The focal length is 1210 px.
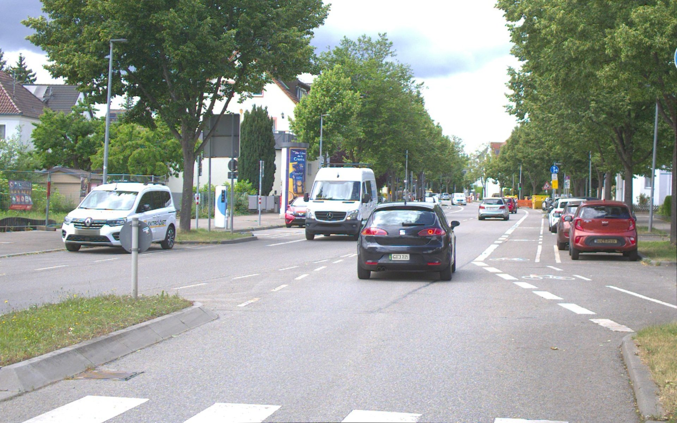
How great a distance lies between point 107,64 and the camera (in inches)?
1480

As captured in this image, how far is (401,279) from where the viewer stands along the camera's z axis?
73.1ft

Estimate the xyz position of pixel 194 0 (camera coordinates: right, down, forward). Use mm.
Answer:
(-4171, -6033, 35485)

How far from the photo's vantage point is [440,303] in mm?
17208

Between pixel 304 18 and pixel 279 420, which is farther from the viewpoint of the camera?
pixel 304 18

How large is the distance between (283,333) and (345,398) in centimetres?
423

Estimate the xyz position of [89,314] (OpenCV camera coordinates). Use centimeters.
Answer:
(-266, 114, 1300)

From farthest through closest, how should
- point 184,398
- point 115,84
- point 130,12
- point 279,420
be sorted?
point 115,84 → point 130,12 → point 184,398 → point 279,420

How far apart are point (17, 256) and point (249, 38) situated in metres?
13.4

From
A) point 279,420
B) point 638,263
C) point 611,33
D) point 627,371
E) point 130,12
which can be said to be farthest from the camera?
point 130,12

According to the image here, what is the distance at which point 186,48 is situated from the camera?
3600cm

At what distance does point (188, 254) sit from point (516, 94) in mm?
26165

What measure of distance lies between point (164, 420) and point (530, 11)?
1009 inches

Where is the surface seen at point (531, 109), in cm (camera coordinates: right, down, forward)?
(853, -425, 5279)

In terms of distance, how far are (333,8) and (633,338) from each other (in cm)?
2732

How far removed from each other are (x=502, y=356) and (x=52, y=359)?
420cm

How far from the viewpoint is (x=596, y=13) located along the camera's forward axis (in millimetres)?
30577

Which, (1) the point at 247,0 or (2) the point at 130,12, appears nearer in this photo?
(2) the point at 130,12

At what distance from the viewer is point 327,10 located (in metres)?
39.2

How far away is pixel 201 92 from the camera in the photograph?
3878 centimetres

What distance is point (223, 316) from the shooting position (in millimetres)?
14672

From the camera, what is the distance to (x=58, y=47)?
1516 inches

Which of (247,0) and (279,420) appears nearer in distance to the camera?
(279,420)
